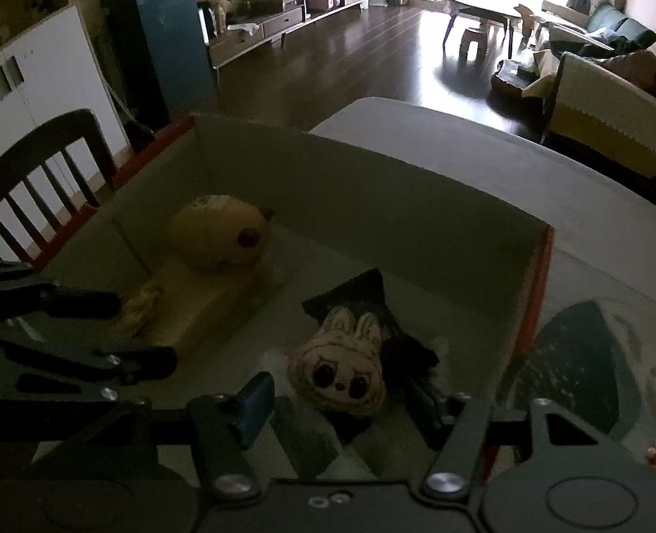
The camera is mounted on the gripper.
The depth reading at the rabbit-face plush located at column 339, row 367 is 0.166 m.
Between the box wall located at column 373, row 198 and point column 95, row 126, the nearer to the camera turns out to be the box wall located at column 373, row 198.
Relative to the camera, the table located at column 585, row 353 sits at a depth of 0.232 m.
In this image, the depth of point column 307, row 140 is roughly 0.228 m.
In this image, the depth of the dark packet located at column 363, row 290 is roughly 0.228 m.
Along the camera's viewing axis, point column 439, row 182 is 0.197 m out.
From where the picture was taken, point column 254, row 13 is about 2.211 m away.
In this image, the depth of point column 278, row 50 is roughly 2.524 m.
